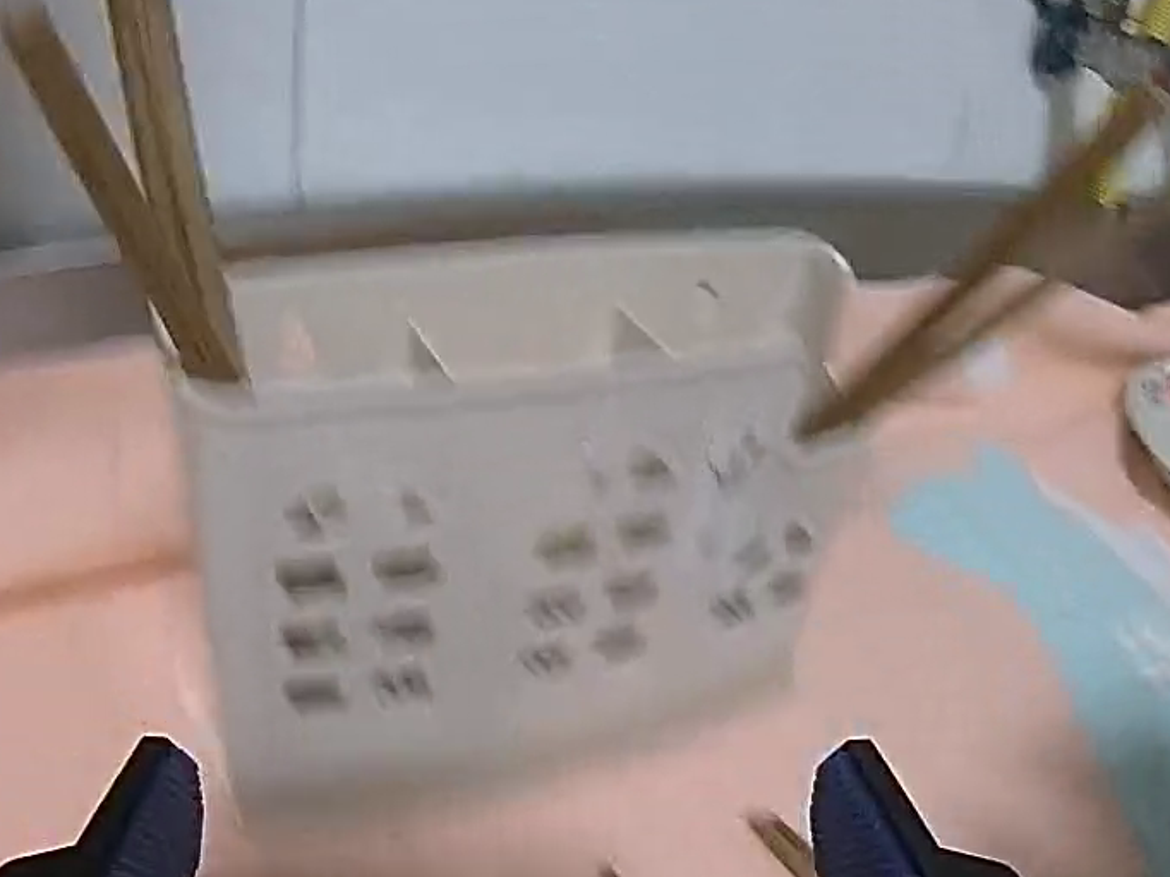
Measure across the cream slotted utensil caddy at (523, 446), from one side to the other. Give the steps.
Actual size ≈ 14.7 cm
Edges: (501, 243), (558, 758)
Size in the image = √((558 − 501)² + (758 − 243)²) = 518 px
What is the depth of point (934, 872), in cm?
8.3
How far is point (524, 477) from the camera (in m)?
0.239
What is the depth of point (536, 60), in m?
0.380
